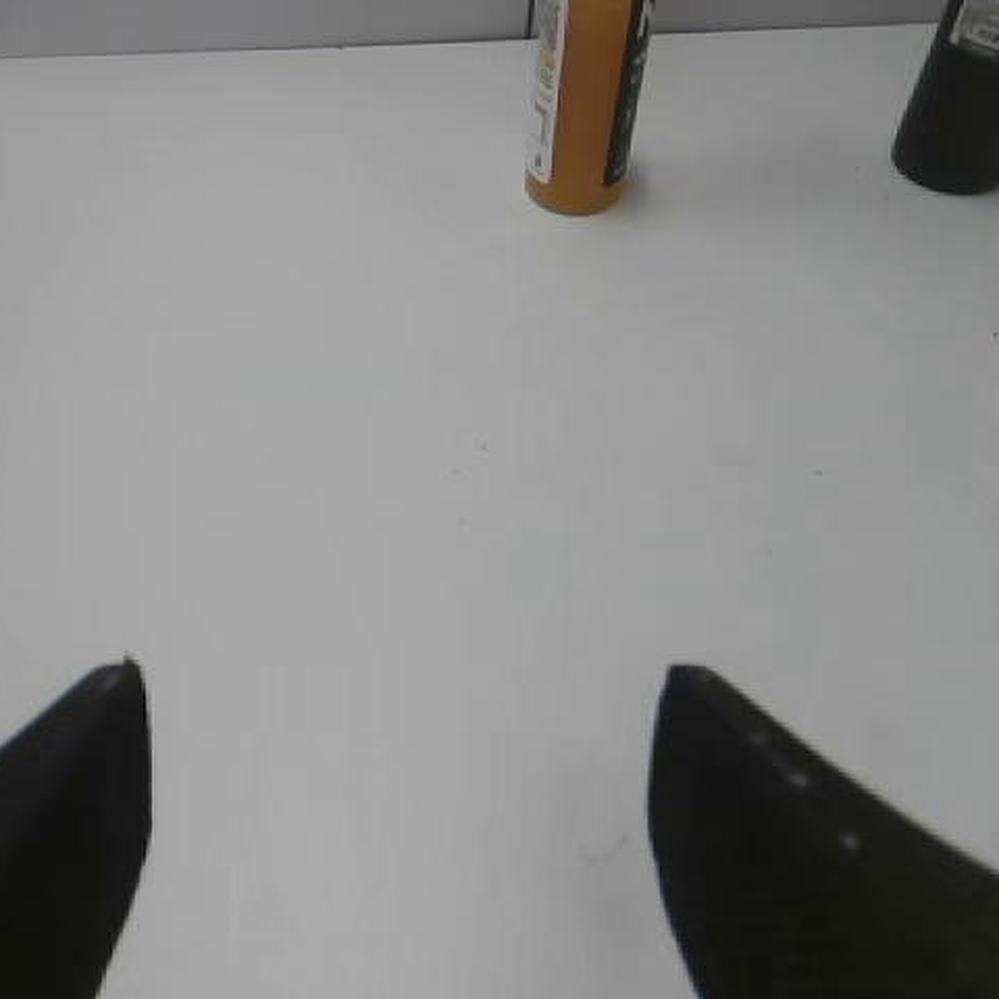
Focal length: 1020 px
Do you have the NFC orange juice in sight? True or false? True.
